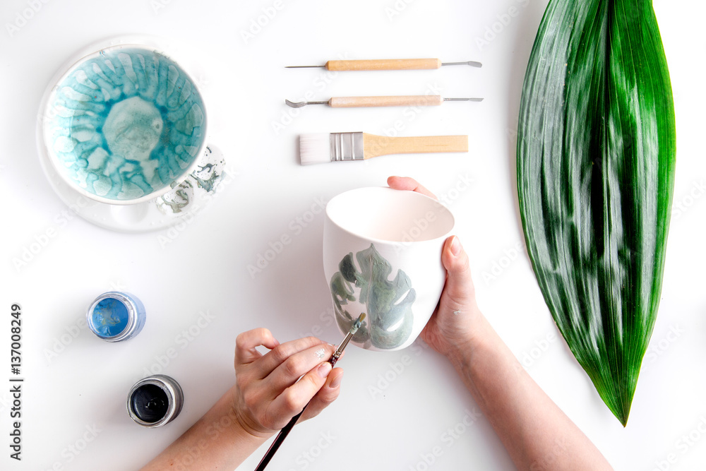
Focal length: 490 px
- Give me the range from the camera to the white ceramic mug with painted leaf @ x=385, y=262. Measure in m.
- About 0.307 meters.
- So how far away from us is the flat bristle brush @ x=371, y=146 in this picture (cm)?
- About 39.8 centimeters.
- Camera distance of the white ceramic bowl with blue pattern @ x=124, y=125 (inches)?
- About 15.2 inches.
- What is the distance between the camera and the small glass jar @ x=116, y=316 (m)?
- About 0.389 meters.
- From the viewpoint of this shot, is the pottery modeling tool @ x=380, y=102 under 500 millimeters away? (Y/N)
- Y.
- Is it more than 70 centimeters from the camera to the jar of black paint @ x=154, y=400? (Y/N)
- N.
